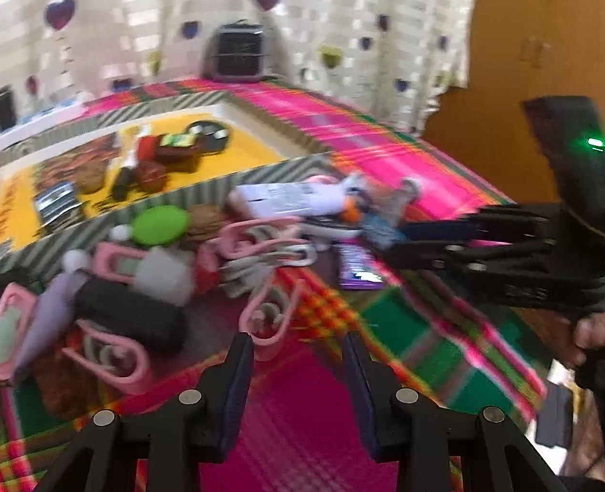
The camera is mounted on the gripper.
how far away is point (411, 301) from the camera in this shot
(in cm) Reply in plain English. About 17 cm from the camera.
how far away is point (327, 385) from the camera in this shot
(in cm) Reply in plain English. About 13 cm from the camera.
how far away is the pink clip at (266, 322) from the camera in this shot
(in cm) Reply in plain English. About 14 cm from the camera.
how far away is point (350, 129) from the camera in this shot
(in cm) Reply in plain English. About 39 cm from the camera.
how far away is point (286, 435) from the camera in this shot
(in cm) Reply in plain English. About 11 cm from the camera.
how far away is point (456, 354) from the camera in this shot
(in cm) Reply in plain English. About 15 cm from the camera.
